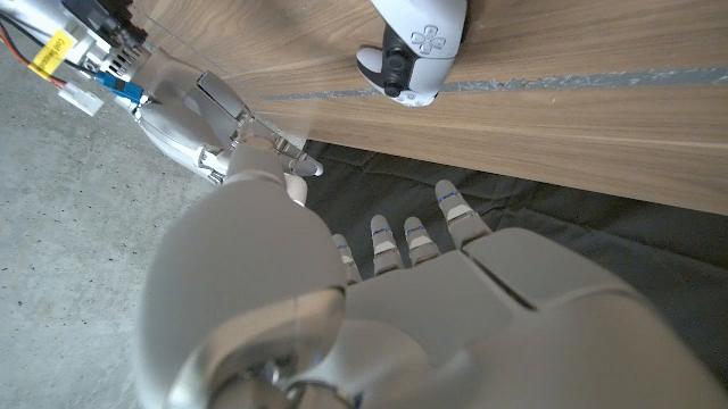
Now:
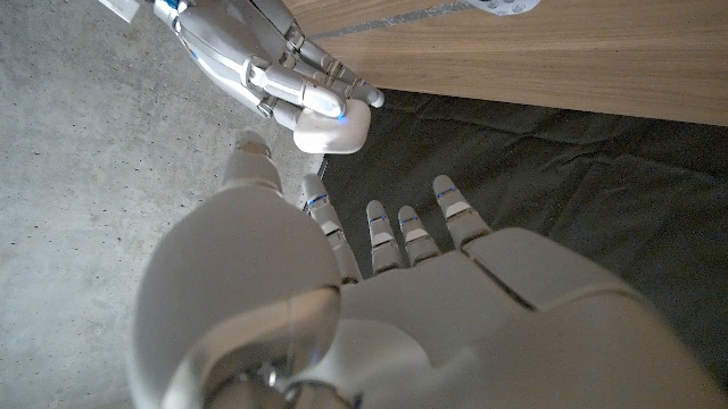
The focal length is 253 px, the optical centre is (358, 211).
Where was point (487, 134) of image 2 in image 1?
[421, 188]
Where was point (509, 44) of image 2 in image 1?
[426, 121]
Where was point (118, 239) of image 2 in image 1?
[19, 303]
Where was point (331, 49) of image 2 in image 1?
[282, 109]
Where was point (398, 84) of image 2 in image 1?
[344, 141]
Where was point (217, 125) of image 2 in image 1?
[162, 174]
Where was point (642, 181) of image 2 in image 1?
[537, 230]
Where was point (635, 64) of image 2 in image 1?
[514, 143]
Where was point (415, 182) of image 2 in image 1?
[363, 230]
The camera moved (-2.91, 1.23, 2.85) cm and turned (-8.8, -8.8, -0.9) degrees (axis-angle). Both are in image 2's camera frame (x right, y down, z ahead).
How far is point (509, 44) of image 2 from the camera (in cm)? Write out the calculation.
Match in image 1: (426, 121)
Lens distortion: small, but non-square pixels can throw off triangulation
Depth by eye ≈ 35.1 cm
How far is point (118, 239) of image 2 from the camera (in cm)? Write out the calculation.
Match in image 1: (19, 303)
Lens distortion: small
With the camera's turn undone = (19, 303) rotated by (8.8, 8.8, 0.9) degrees = (118, 246)
Parallax in y = 246 − 239 = 7 px, too small to triangulate
Depth by eye ≈ 70.0 cm
